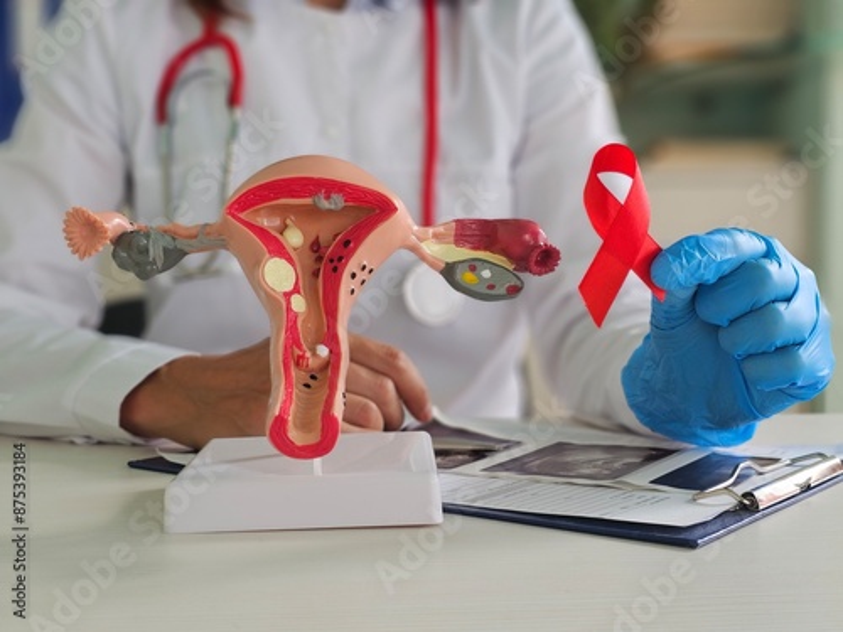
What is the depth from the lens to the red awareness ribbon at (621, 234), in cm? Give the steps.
Edge pixels: (596, 153), (607, 314)
Actual size parallel to the image plane ≈ 8.5 cm
Apparent size = √((607 - 596)² + (314 - 153)²) = 161 px
Focal length ≈ 1160 px
Depth = focal length · actual size / apparent size = 1160 · 8.5 / 161 = 61.2 cm
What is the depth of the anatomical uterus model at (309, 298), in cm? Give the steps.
Edge pixels: (271, 444), (540, 226)
Actual size parallel to the image plane ≈ 17.8 cm
Apparent size = √((540 - 271)² + (444 - 226)²) = 346 px
Depth = focal length · actual size / apparent size = 1160 · 17.8 / 346 = 59.7 cm
